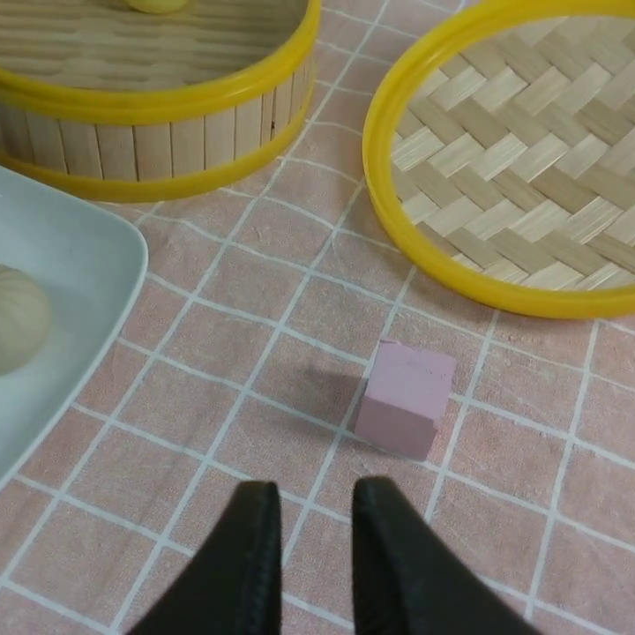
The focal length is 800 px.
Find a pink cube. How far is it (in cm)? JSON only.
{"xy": [410, 376], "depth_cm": 34.4}
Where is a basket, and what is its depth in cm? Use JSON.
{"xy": [136, 107], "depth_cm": 40.2}
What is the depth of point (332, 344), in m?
0.395
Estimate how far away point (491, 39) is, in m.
0.500
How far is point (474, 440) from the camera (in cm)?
36.6
